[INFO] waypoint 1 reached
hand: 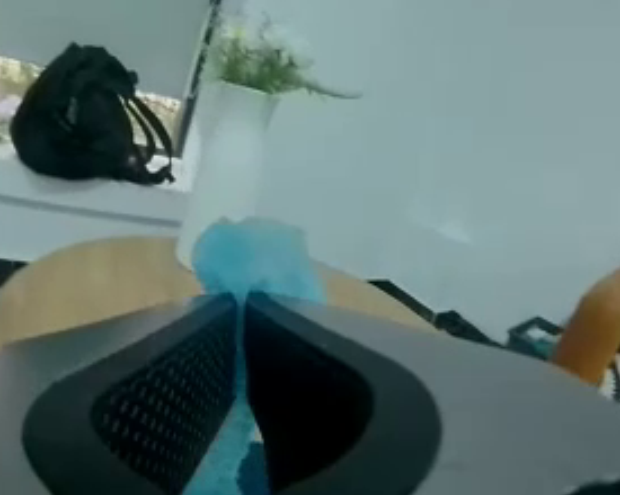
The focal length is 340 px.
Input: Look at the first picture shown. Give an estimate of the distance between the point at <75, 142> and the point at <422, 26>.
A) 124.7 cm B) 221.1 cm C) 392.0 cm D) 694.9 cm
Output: A) 124.7 cm
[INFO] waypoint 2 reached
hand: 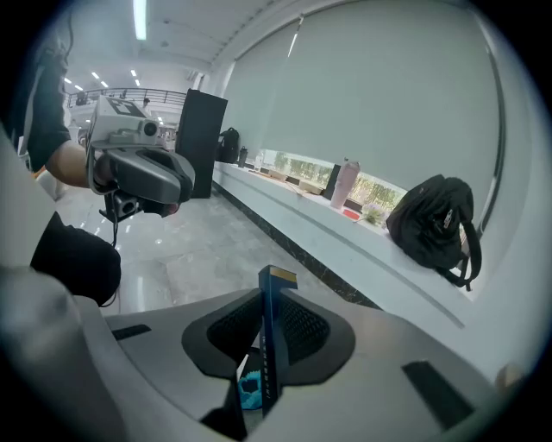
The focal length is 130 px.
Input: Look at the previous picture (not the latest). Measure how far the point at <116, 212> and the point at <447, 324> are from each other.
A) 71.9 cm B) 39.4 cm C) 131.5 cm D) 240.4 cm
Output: C) 131.5 cm
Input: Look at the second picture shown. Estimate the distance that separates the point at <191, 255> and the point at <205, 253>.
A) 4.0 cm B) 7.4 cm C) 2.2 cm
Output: B) 7.4 cm
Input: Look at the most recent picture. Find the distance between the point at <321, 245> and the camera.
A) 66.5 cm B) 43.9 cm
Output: A) 66.5 cm
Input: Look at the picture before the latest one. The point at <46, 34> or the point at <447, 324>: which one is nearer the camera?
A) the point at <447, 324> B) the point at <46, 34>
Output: B) the point at <46, 34>
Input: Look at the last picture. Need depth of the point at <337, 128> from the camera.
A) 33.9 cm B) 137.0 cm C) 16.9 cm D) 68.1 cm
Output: D) 68.1 cm
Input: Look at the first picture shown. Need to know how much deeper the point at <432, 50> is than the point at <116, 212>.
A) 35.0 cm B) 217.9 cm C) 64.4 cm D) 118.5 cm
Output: A) 35.0 cm
